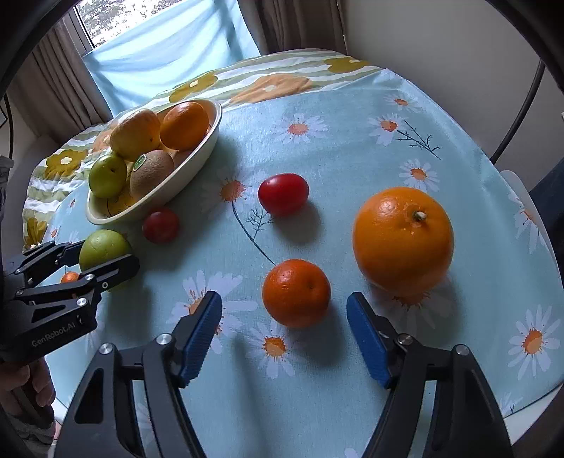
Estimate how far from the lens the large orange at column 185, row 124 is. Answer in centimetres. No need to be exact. Close to 18 cm.
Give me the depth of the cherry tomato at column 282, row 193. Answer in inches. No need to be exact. Around 6 in.
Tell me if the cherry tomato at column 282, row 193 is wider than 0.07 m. Nope
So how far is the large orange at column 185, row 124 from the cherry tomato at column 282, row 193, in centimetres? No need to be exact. I'd say 14 cm.
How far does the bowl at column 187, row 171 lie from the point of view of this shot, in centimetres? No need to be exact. Estimated at 16 cm.
